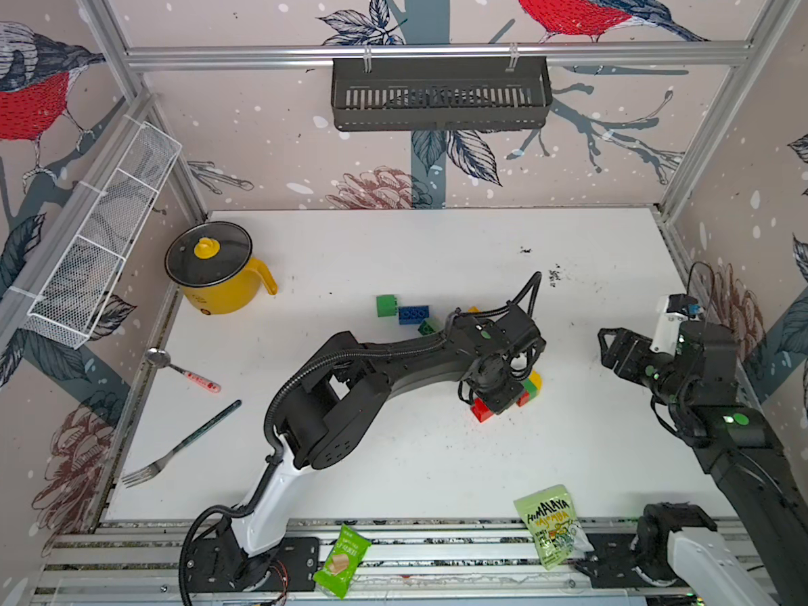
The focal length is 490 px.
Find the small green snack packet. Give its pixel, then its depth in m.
(346, 555), 0.745 m
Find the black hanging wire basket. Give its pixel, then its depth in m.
(368, 93), 0.955 m
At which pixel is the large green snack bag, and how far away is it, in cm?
(549, 514), 78.4 cm
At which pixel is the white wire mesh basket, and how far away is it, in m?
(117, 216), 0.949 m
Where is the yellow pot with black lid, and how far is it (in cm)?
(213, 264), 100.8 cm
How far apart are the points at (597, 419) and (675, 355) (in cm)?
30.1
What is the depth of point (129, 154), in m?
0.87
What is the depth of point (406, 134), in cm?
111.8
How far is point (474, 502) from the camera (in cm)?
81.1
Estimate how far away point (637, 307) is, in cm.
104.9
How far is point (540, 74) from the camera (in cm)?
94.5
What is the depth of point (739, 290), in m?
0.99
